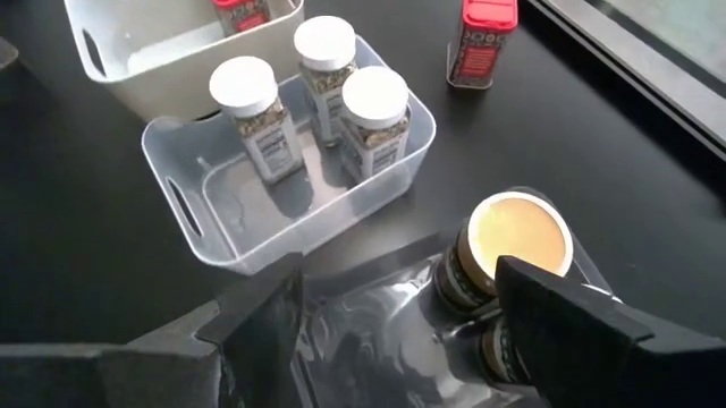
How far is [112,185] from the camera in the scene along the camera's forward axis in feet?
1.15

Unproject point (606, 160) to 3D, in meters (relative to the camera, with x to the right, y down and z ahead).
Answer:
(0.231, -0.044, 0.351)

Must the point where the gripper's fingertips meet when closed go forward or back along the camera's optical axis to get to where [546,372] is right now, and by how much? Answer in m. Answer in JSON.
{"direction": "back", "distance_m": 0.029}

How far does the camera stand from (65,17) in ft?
1.47

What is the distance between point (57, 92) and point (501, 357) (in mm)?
508

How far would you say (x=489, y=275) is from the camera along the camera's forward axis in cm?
19.2

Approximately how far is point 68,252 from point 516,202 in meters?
0.37

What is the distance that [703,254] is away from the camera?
1.019 ft

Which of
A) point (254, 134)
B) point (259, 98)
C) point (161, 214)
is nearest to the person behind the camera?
point (259, 98)

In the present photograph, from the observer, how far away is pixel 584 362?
0.07 metres

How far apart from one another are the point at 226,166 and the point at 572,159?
33.4 centimetres

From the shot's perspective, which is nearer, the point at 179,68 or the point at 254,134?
the point at 254,134

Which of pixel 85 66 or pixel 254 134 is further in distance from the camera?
pixel 85 66

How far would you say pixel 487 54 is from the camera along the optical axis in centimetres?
34.3

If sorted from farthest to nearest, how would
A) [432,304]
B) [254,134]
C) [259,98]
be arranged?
[432,304] > [254,134] > [259,98]

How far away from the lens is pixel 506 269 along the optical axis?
0.10 metres

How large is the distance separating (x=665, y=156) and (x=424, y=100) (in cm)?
23.9

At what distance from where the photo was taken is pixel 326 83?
0.28m

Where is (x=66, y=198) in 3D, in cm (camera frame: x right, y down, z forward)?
(-28.6, -0.7, 34.6)

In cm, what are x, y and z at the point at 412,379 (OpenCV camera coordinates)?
(3.5, 13.1, 27.7)

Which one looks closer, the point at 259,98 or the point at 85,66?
the point at 259,98

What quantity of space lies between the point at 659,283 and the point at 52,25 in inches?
27.62

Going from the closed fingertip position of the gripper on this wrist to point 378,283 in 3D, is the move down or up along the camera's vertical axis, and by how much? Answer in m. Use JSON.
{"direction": "down", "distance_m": 0.047}

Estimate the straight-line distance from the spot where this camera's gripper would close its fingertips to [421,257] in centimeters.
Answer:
21.1

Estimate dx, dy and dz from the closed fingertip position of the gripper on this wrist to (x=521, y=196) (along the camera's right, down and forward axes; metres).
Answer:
(0.078, -0.024, 0.100)

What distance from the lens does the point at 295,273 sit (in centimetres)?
9.2

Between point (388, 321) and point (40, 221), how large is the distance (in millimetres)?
332
